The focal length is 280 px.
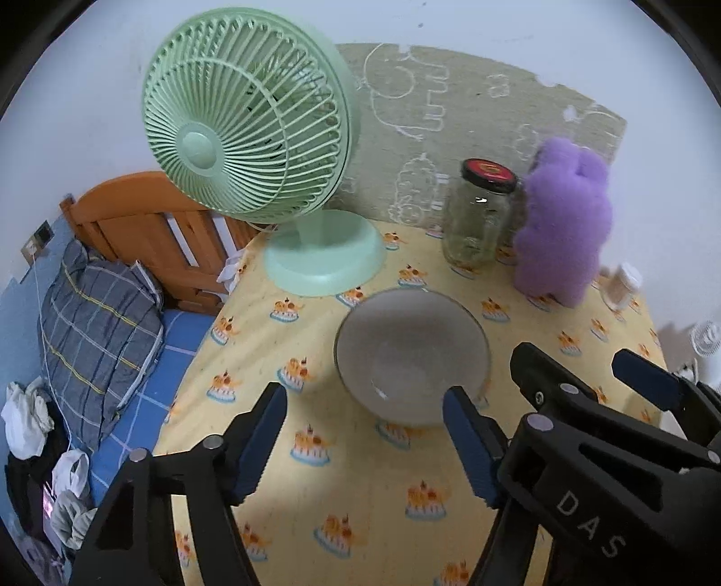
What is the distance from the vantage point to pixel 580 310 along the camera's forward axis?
320 millimetres

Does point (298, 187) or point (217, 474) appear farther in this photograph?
point (298, 187)

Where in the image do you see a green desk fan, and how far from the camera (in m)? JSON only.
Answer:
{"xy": [248, 135], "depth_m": 0.142}

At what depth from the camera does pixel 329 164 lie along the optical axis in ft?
0.58

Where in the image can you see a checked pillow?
[95, 325]

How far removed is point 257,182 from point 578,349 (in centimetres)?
40.1

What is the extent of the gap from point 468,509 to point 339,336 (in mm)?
195

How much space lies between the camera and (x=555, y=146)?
24.1 centimetres

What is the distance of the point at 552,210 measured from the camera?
262mm

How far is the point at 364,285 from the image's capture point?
1.135ft

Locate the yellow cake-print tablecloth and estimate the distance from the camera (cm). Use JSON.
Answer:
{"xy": [316, 487], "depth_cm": 20.7}

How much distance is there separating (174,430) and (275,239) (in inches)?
11.22

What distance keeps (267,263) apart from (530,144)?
1.312 ft

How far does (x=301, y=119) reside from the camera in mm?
139

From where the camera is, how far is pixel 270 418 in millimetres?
94

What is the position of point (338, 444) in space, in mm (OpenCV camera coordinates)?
(-23, 117, 232)

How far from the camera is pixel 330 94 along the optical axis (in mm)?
129

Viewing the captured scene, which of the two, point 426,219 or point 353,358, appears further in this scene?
point 426,219

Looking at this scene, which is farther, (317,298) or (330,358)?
(317,298)

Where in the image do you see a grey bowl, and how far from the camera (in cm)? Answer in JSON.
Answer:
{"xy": [412, 356], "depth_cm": 25.5}

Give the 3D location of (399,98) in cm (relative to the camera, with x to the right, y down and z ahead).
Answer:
(4.5, -27.9, 27.4)
